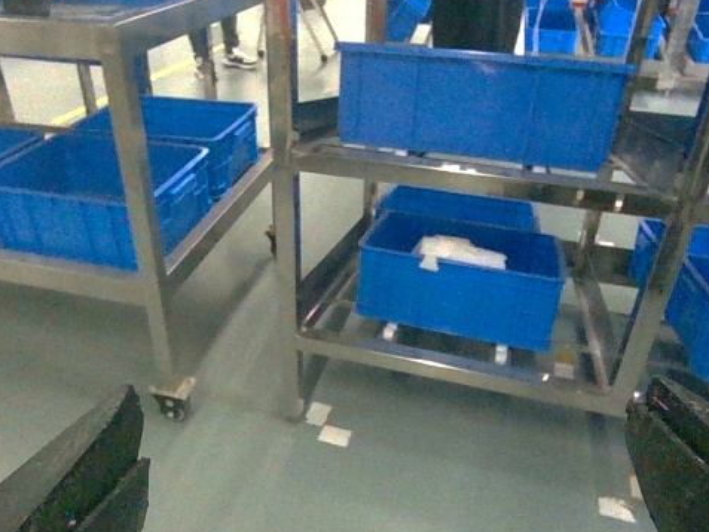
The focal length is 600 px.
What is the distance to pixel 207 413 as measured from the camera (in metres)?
1.455

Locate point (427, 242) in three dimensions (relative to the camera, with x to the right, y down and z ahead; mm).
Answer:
(153, -48, 1270)

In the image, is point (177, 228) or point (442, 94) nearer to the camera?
point (442, 94)

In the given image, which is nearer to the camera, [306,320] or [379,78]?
[379,78]

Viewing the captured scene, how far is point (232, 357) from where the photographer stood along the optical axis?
1630 millimetres

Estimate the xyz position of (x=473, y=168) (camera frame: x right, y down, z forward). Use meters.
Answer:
(0.201, -0.165, 1.022)

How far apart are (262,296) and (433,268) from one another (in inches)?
30.38

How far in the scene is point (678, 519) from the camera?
9.3 centimetres

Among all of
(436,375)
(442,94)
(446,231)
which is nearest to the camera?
(442,94)

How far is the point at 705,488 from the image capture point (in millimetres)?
85

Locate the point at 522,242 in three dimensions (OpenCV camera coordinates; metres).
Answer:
(0.412, -0.056, 1.490)

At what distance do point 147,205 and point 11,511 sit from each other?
1.131 m

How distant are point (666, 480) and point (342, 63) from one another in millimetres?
1038

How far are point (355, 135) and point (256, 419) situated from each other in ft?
2.422

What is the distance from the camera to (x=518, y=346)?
1280mm

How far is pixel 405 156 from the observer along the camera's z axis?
1057mm

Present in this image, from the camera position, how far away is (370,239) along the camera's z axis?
4.538ft

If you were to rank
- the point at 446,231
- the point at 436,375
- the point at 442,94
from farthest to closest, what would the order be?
the point at 446,231 → the point at 436,375 → the point at 442,94

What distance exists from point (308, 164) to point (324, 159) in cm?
3.3

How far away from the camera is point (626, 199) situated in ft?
3.119

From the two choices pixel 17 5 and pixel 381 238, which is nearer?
pixel 17 5

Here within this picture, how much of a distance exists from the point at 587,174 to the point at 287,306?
62.5 cm

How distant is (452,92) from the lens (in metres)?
1.011
